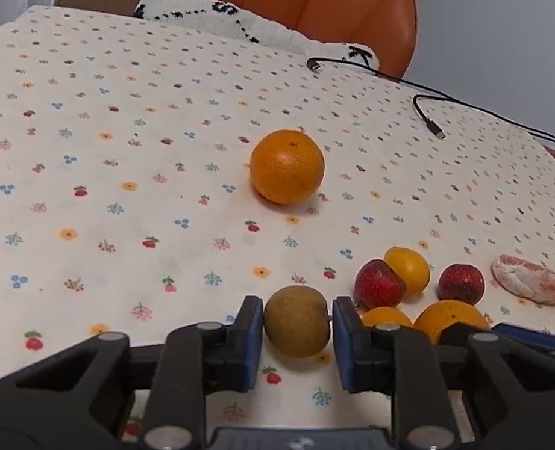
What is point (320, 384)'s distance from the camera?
17.1 cm

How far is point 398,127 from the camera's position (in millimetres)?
426

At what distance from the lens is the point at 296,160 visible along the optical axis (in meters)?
0.237

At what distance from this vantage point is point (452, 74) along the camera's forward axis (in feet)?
4.770

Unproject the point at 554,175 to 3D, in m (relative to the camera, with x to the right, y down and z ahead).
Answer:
(0.375, -0.064, 0.524)

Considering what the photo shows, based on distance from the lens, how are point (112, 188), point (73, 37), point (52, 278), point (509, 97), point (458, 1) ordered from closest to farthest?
point (52, 278), point (112, 188), point (73, 37), point (509, 97), point (458, 1)

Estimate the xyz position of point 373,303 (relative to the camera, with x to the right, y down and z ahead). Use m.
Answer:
(0.045, 0.037, 0.204)

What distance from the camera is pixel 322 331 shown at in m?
0.152

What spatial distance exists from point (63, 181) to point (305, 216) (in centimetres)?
13.4

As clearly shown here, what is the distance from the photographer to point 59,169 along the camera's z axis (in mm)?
212

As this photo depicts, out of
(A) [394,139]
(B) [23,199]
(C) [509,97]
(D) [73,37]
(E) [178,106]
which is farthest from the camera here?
(C) [509,97]

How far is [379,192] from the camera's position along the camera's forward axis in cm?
30.8

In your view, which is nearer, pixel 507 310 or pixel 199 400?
pixel 199 400

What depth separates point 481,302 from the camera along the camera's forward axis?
0.817ft

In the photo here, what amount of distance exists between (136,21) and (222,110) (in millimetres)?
192

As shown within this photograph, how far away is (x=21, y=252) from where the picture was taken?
0.165 m

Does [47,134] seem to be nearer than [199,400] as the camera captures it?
No

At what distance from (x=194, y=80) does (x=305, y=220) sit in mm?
169

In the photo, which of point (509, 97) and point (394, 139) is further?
point (509, 97)

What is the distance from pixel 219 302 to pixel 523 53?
1365mm

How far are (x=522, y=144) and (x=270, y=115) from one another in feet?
1.422

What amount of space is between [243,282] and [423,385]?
130mm

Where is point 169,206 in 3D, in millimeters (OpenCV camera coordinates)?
(-55, -9, 221)
